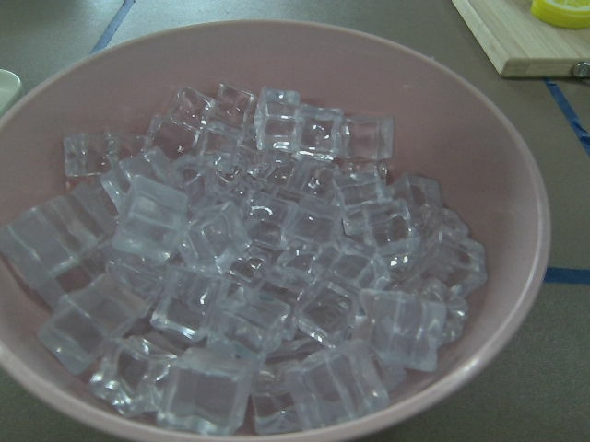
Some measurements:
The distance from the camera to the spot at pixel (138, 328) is 157 mm.
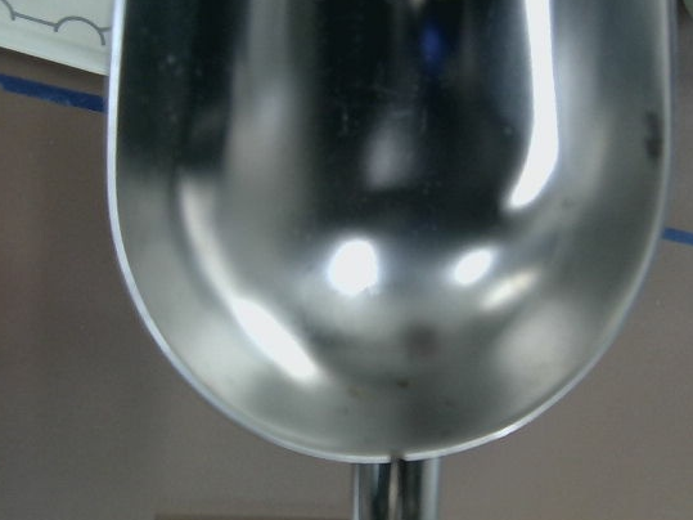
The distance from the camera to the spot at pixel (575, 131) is 135 mm.
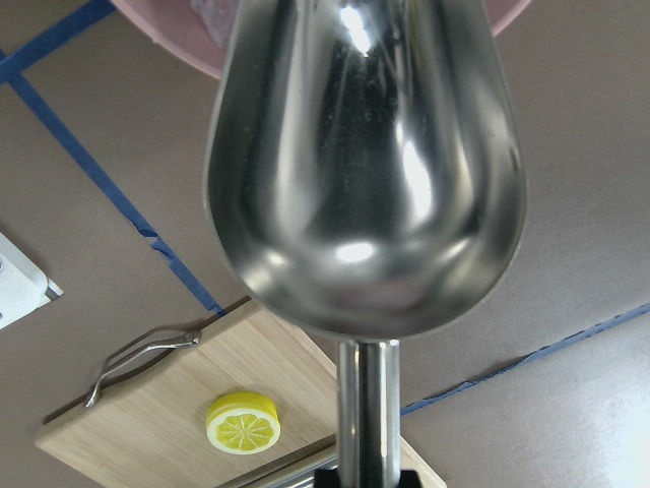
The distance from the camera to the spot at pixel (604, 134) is 317 mm.
